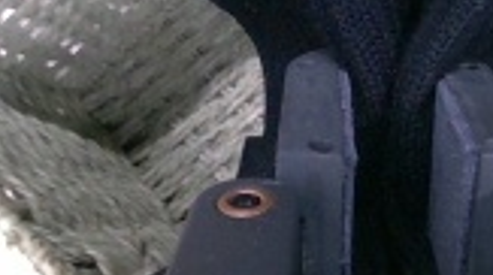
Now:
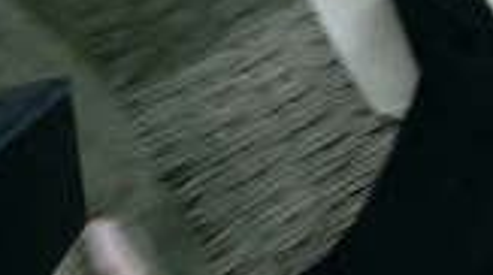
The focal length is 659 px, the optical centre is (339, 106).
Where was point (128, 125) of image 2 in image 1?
[141, 180]
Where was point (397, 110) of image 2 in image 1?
hidden
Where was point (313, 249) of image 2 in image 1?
hidden
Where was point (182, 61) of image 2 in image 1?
[176, 117]
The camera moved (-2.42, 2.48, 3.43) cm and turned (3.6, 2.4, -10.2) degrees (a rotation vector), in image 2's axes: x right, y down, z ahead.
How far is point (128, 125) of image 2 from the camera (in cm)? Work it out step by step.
In image 1: (141, 180)
Lens distortion: small
With the camera's turn undone = (141, 180) rotated by (-3.6, -2.4, 10.2) degrees = (95, 184)
Shift in y = 184 - 125 = 59 px
Pixels from centre = 184 - 106 = 78 px
Depth = (focal length × move down - pixels from centre × move ahead) / shift = (659 × 2.48 - 78 × 3.43) / 59 = (1634.32 - 267.54) / 59 = 1366.78 / 59 = 23.2 cm
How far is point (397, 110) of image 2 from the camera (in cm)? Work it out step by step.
In image 1: hidden, so can't triangulate
Depth ≈ 23.2 cm
